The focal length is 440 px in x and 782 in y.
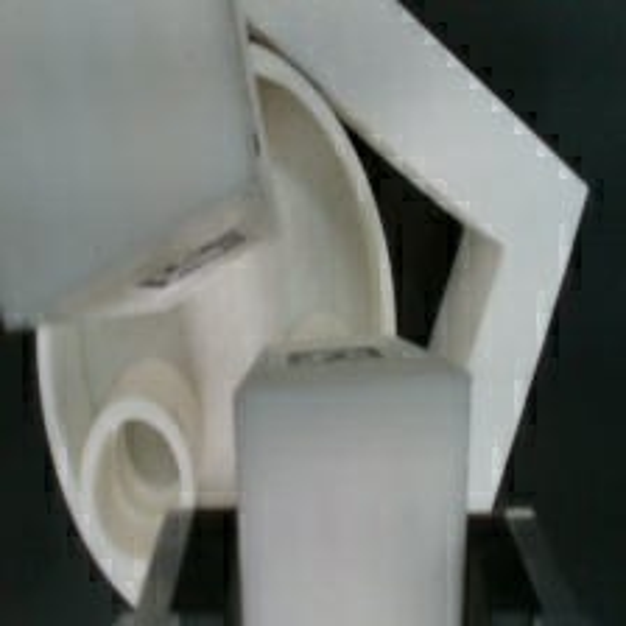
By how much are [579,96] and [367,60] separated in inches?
3.48

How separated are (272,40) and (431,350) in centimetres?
8.4

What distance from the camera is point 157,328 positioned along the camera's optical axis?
0.505 feet

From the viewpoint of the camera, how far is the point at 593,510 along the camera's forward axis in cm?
18.0

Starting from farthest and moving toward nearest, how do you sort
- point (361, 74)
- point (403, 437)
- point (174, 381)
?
point (174, 381) > point (361, 74) > point (403, 437)

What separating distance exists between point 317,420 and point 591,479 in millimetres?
159

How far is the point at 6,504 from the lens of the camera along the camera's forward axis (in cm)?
15.9

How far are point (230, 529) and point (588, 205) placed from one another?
0.494 ft

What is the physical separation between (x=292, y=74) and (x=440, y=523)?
0.263 ft

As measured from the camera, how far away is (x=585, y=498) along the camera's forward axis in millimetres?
179

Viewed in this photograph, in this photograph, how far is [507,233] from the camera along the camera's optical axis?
13.3 cm

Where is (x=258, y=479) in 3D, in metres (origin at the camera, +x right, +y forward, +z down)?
(-0.009, 0.069, 0.015)

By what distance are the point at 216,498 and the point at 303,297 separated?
0.172 ft

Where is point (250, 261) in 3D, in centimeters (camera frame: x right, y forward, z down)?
(-2.4, 15.4, -0.9)

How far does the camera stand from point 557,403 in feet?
0.569

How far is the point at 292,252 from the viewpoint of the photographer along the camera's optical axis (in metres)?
0.155

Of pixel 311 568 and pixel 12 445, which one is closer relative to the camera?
pixel 311 568

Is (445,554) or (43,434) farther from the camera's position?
(43,434)

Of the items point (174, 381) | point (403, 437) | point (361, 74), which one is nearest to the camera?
point (403, 437)

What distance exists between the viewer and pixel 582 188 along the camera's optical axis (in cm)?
13.4

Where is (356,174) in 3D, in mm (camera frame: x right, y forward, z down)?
(12, 133, -23)

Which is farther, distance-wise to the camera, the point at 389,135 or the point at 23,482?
the point at 23,482

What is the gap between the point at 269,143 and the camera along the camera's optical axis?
0.474 ft
